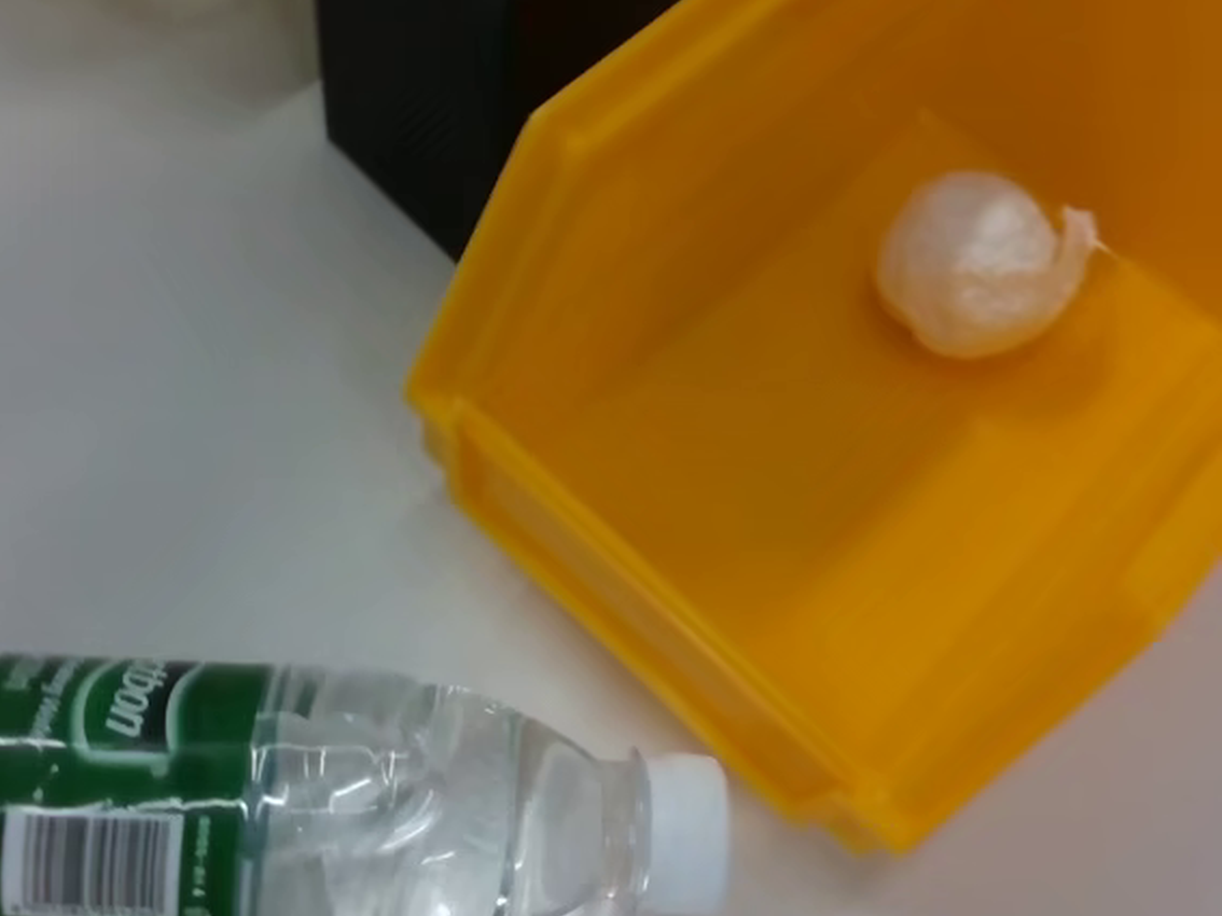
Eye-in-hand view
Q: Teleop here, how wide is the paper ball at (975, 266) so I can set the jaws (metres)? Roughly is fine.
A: The physical width of the paper ball at (975, 266) comes out to 0.05 metres.
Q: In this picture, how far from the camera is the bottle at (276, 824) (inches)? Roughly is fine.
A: Measured from the camera, the bottle at (276, 824) is 10 inches away.
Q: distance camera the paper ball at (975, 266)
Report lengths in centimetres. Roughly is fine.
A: The paper ball at (975, 266) is at a depth of 34 centimetres.
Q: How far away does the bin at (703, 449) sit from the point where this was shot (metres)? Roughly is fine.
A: Looking through the camera, the bin at (703, 449) is about 0.35 metres away.
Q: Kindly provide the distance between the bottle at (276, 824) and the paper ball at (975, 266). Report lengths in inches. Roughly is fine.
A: The direct distance between the bottle at (276, 824) and the paper ball at (975, 266) works out to 9 inches.
